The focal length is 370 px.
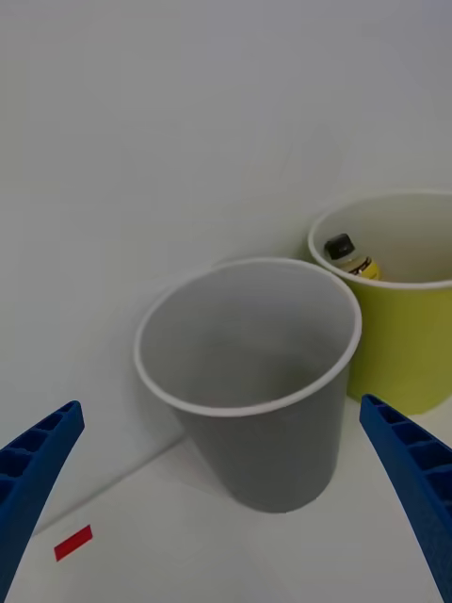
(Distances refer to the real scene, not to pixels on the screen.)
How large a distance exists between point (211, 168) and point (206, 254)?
0.09 m

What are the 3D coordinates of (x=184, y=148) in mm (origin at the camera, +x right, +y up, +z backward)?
(-40, 153, -363)

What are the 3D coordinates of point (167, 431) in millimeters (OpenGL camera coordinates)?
(-79, -176, -509)

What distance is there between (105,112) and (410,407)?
476 mm

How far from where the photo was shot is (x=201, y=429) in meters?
0.30

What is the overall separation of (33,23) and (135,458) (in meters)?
0.48

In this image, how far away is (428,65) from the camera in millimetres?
463

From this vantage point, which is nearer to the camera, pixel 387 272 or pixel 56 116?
pixel 56 116

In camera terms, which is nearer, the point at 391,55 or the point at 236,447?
the point at 236,447

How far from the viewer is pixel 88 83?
11.98 inches

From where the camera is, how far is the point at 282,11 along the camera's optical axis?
14.07 inches

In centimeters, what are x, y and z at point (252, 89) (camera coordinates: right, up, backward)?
(2.9, 21.7, -37.2)

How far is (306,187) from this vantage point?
45.4cm

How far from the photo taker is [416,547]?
372 mm

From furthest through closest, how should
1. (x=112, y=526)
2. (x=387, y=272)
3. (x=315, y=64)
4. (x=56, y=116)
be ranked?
1. (x=387, y=272)
2. (x=112, y=526)
3. (x=315, y=64)
4. (x=56, y=116)

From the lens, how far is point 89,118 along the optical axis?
315 millimetres

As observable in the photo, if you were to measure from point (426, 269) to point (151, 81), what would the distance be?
0.40 m

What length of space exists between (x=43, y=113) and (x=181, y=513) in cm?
44.8

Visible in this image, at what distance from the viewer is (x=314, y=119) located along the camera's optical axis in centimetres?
42.1

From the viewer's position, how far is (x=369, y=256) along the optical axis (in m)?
0.51

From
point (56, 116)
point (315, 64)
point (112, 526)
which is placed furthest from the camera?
point (112, 526)

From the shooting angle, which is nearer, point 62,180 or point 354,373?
point 62,180

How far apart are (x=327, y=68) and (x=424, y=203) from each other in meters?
0.20
